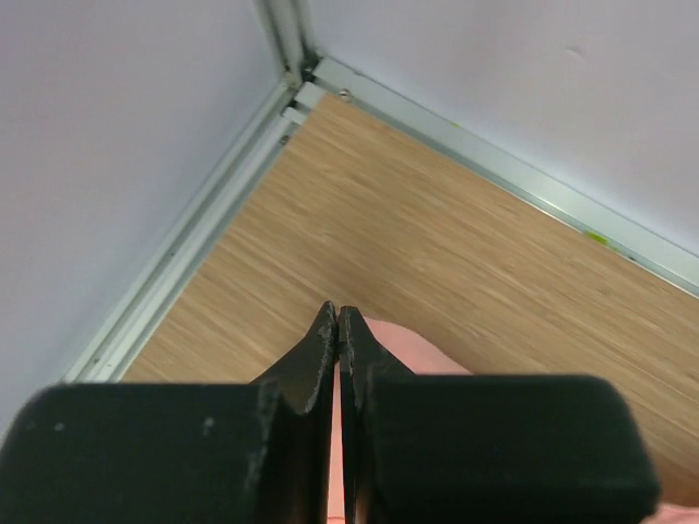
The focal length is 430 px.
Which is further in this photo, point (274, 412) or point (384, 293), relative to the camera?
point (384, 293)

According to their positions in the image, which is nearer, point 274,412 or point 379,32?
point 274,412

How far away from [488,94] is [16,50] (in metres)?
0.284

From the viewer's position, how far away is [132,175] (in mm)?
307

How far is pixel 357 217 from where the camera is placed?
345 mm

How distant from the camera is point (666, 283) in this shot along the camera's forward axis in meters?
0.319

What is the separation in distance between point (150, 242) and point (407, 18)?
0.263m

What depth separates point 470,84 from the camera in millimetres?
315

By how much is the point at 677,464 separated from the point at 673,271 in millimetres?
138

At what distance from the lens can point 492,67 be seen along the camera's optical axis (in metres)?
0.289

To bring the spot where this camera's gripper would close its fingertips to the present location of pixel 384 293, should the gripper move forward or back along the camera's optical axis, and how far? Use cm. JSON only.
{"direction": "forward", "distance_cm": 18.0}

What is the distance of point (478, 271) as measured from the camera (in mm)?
329

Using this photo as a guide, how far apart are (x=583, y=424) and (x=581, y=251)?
33.7 centimetres

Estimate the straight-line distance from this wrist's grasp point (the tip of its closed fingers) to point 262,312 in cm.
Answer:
19.4

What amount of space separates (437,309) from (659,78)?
0.633 feet

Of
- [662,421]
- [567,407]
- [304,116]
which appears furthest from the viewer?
[304,116]

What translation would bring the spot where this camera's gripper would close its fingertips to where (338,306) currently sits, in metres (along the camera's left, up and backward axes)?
(0.006, -0.014, -0.180)

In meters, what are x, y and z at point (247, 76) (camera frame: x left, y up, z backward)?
(0.087, 0.158, -0.360)

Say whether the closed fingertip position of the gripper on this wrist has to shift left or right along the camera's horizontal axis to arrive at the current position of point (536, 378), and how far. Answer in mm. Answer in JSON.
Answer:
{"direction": "right", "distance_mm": 19}

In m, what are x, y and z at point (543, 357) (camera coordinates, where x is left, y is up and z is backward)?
(-0.141, -0.068, -0.311)

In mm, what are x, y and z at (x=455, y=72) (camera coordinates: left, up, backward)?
(-78, 142, -315)

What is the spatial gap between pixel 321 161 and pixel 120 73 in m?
0.156

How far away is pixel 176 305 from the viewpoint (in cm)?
33.7

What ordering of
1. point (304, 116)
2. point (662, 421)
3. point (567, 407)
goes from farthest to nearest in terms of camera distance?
point (304, 116) > point (662, 421) > point (567, 407)

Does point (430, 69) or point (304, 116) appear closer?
point (430, 69)

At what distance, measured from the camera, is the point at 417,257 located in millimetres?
334

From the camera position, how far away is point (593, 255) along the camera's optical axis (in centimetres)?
32.7
